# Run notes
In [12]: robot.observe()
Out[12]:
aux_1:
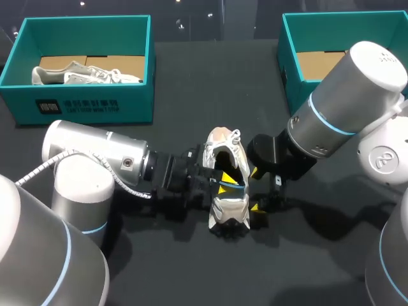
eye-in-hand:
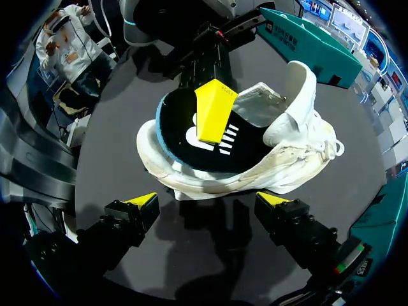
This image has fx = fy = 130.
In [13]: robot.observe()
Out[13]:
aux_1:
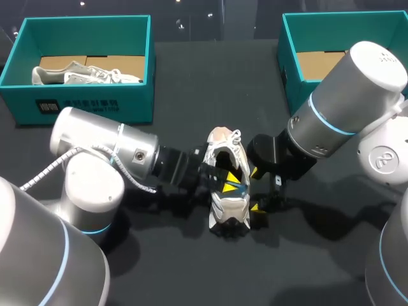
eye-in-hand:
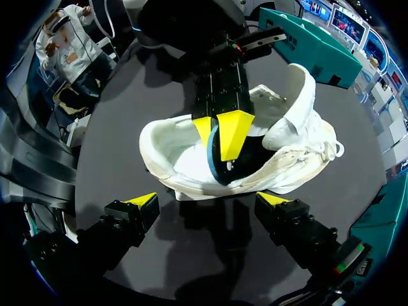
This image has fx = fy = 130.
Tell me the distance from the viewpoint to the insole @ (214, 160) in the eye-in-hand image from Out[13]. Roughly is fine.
10 centimeters.
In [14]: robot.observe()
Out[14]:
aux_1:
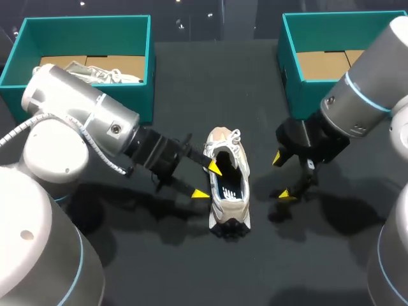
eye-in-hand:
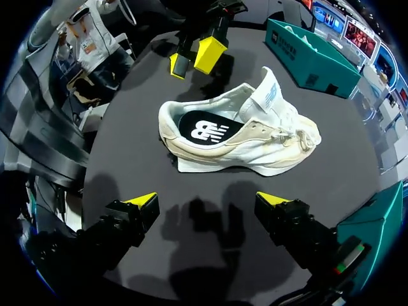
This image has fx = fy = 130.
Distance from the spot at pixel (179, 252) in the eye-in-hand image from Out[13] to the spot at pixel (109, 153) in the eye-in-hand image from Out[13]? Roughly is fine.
22 centimeters.
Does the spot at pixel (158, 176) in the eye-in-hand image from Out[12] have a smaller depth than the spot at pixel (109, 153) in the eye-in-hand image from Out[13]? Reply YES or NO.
YES.
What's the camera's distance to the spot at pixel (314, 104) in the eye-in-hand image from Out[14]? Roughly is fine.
29 centimeters.
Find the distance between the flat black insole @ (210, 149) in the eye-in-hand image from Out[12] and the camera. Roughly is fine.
9 centimeters.
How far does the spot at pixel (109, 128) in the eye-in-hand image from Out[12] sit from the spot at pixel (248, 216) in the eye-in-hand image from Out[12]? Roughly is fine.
33 centimeters.
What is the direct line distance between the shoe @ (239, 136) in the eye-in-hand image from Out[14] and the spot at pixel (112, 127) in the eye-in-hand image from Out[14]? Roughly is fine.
34 centimeters.
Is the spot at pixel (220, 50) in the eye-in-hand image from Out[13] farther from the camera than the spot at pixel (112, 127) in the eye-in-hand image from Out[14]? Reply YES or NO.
NO.
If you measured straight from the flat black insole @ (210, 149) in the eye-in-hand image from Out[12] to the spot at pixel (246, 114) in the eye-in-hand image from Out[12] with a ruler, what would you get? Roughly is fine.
7 centimeters.
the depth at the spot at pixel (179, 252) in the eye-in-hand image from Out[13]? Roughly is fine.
15 centimeters.
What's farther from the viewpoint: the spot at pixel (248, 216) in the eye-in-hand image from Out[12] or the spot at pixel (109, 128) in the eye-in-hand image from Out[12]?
The spot at pixel (109, 128) in the eye-in-hand image from Out[12].
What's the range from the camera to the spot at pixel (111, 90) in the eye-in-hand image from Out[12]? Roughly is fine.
31 centimeters.
